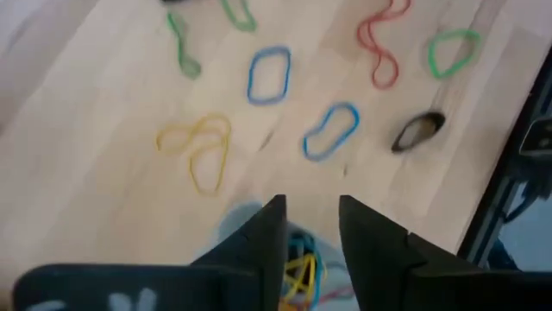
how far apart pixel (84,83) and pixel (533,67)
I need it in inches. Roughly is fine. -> The segment joining pixel (84,83) and pixel (533,67) has a length of 20 inches.
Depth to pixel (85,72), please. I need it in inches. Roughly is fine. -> The camera is separated from pixel (85,72) by 12 inches.
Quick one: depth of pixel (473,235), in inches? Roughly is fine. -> The distance from the camera to pixel (473,235) is 11 inches.
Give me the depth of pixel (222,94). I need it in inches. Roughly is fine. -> Pixel (222,94) has a depth from the camera of 12 inches.
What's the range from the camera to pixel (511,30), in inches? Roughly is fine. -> Pixel (511,30) has a depth from the camera of 13 inches.
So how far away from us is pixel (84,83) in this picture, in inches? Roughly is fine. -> The distance between the lens and pixel (84,83) is 11 inches.
